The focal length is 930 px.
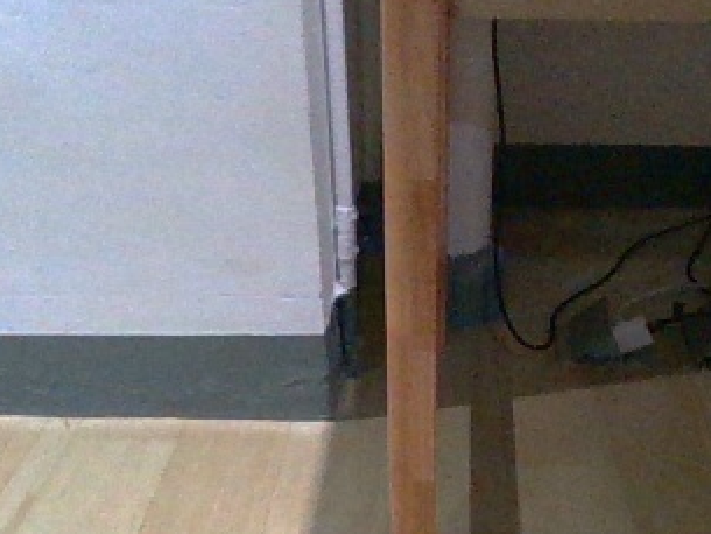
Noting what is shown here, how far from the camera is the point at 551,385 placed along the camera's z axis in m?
1.106

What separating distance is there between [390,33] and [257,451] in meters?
0.539

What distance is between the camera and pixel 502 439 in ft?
3.302

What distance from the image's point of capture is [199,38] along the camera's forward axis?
91.2 cm

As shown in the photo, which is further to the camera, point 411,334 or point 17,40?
point 17,40

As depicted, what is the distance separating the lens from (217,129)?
937 mm

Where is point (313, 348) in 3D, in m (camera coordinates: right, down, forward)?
(-0.046, 0.094, 1.065)

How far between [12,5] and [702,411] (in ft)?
2.704

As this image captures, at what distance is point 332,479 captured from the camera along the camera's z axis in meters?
0.958

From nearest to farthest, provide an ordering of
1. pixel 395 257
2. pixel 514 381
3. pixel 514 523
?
pixel 395 257 < pixel 514 523 < pixel 514 381

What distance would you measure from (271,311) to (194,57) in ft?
0.853

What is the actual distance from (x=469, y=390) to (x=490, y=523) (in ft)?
0.795

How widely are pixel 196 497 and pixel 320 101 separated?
411 mm

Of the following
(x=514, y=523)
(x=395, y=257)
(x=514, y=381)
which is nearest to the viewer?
(x=395, y=257)

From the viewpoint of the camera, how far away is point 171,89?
92.6cm

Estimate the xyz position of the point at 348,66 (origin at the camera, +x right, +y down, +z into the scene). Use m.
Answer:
(-0.004, -0.196, 0.966)

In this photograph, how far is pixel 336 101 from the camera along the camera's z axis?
3.142 ft

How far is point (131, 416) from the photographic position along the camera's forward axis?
3.575 ft

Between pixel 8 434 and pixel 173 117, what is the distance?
0.412 m

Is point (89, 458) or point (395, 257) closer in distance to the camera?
point (395, 257)

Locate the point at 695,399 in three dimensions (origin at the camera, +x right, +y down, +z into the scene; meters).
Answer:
(0.405, 0.156, 1.064)

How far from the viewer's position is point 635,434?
1006 mm

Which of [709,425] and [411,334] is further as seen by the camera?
[709,425]
